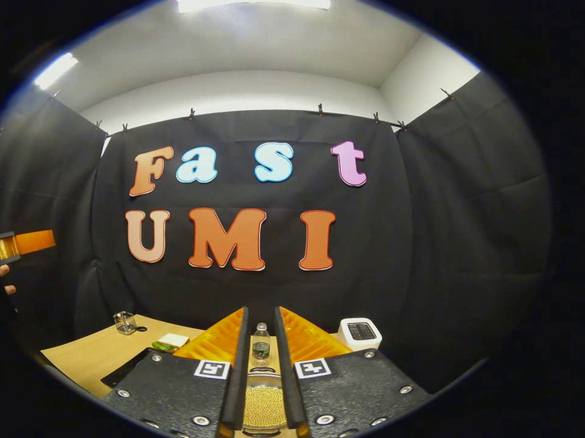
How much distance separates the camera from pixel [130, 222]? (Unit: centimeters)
Close to 70.9 centimeters.

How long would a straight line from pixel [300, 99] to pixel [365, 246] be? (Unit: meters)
I get 1.185 meters.

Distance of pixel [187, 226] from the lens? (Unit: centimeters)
That's 77.0 centimeters.

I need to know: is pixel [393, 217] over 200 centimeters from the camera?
no

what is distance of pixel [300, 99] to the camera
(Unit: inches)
Looks like 46.1 inches.

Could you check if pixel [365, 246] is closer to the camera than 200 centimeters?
yes

